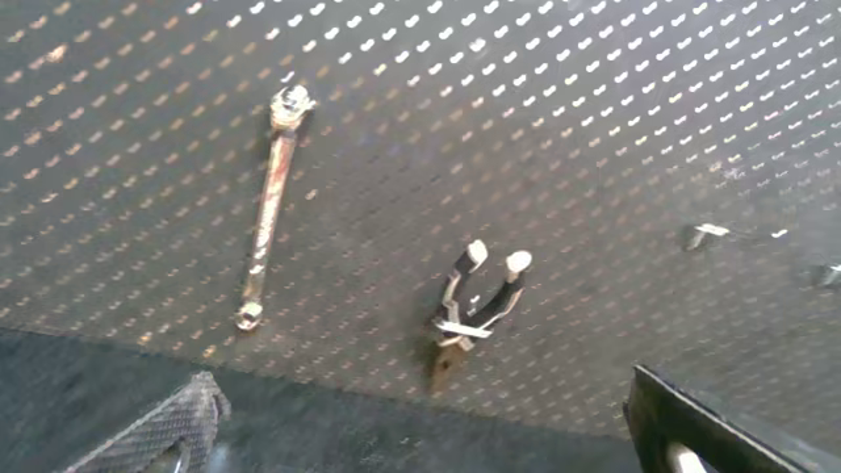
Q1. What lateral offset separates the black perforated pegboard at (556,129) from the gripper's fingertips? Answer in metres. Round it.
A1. 0.09 metres right

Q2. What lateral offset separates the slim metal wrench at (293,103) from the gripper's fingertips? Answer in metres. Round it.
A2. 0.10 metres left

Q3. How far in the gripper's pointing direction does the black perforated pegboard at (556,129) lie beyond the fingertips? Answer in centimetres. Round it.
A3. About 27 centimetres

